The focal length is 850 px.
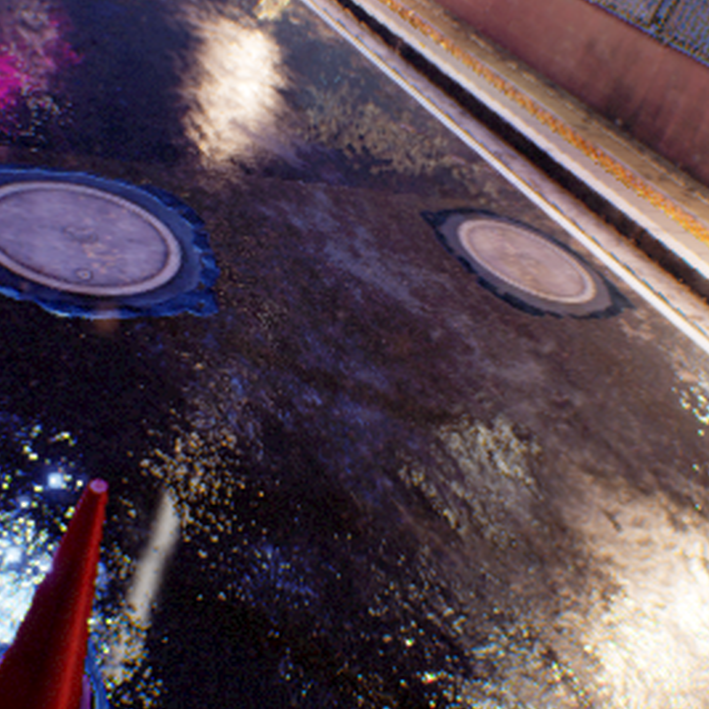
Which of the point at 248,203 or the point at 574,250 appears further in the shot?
the point at 574,250

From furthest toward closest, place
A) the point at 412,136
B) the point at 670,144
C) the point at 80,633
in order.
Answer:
the point at 670,144
the point at 412,136
the point at 80,633

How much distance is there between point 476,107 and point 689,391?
4356mm

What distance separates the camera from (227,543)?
305cm

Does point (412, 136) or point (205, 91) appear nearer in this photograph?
point (205, 91)

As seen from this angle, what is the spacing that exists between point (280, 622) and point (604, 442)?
2301 mm

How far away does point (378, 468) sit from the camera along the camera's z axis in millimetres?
3683

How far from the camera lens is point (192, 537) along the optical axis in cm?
301

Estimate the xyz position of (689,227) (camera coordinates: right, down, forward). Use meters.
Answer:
(2.93, -1.15, 7.50)

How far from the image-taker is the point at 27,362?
3384 millimetres

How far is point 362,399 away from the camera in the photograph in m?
4.04

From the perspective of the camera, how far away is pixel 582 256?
661cm

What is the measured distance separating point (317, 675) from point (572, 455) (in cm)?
202

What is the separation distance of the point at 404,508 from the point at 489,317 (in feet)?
6.43

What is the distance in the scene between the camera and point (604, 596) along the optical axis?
11.8 ft

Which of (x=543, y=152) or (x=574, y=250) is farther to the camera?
(x=543, y=152)

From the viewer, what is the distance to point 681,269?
6.77 metres

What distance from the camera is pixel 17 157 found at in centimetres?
464

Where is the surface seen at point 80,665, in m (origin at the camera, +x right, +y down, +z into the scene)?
(-0.69, 0.77, 2.19)

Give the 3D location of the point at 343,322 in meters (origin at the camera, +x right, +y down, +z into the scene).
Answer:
(-0.06, -0.19, 4.52)

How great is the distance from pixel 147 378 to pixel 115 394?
0.19 meters

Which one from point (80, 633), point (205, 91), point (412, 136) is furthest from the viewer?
point (412, 136)

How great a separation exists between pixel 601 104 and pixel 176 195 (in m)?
6.49
